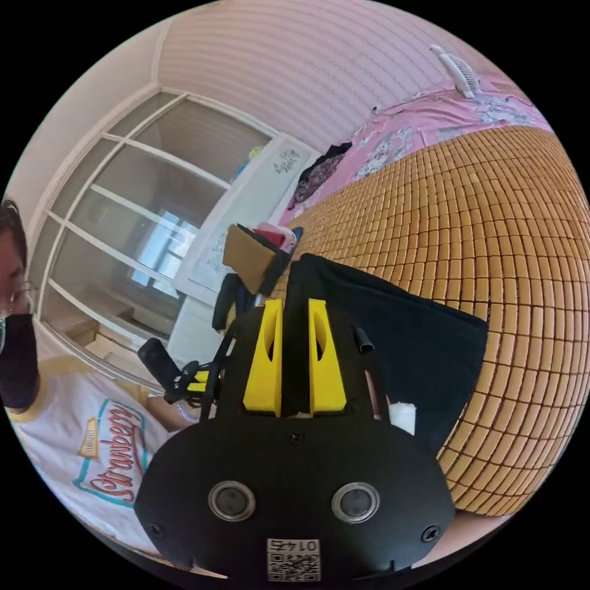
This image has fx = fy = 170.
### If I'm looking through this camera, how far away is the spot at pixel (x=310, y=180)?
1024 millimetres

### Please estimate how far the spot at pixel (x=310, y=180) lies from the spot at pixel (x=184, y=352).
1592 millimetres

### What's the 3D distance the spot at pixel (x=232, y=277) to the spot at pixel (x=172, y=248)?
787 millimetres

